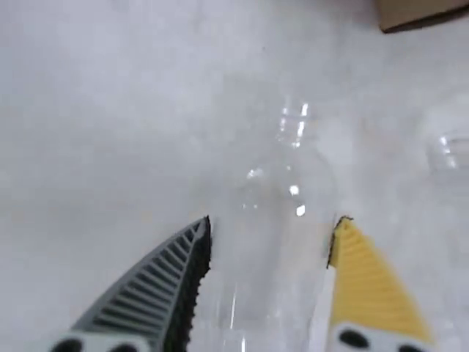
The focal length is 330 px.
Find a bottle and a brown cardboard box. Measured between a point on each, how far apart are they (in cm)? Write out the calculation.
Bottle: at (286, 207), depth ≈ 13.8 cm
Brown cardboard box: at (399, 15), depth ≈ 11.4 cm
Difference in the image plane ≈ 7.6 cm
Depth difference = 13.8 - 11.4 = 2.4 cm
Straight-line distance = sqrt(difference in the image plane^2 + depth difference^2) = sqrt(7.6^2 + 2.4^2) = 8.0 cm
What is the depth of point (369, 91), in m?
0.124
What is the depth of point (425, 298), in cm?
14.9
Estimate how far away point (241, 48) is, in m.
0.121
